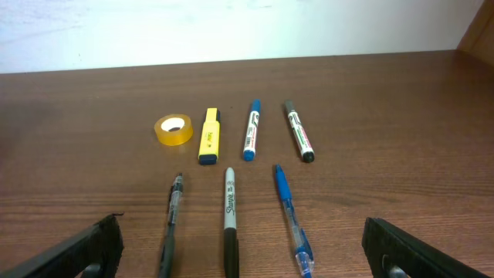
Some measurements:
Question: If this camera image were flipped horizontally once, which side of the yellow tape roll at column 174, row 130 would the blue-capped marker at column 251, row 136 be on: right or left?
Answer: Left.

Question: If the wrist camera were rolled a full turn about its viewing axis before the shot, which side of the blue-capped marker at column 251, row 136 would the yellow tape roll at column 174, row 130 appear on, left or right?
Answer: Left.

